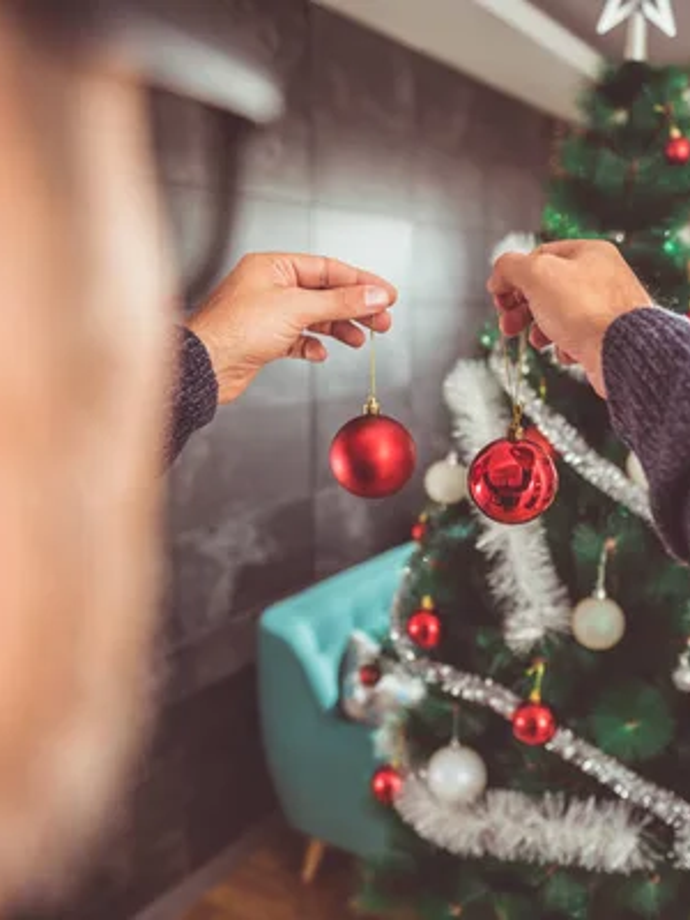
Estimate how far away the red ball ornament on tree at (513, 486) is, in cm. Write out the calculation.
Edge pixels: (467, 480), (558, 480)
Physical size ~ 6.1 cm
Size in the image = 558 - 467 = 91 px
Focal length ~ 900 px
Depth = focal length * physical size / size in the image = 900 * 6.1 / 91 = 60.3 cm
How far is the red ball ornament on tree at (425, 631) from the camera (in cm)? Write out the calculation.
Edge pixels: (423, 607), (423, 649)
Physical size ~ 6.1 cm
Size in the image = 649 - 607 = 42 px
Depth = focal length * physical size / size in the image = 900 * 6.1 / 42 = 130.7 cm
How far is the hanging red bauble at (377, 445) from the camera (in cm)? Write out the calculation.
Edge pixels: (403, 424), (341, 487)
Physical size ~ 5.6 cm
Size in the image = sqrt((403 - 341)**2 + (487 - 424)**2) = 88 px
Depth = focal length * physical size / size in the image = 900 * 5.6 / 88 = 57.3 cm
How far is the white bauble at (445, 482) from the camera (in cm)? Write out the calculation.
Edge pixels: (445, 459), (445, 505)
Physical size ~ 6.5 cm
Size in the image = 505 - 459 = 46 px
Depth = focal length * physical size / size in the image = 900 * 6.5 / 46 = 127.2 cm
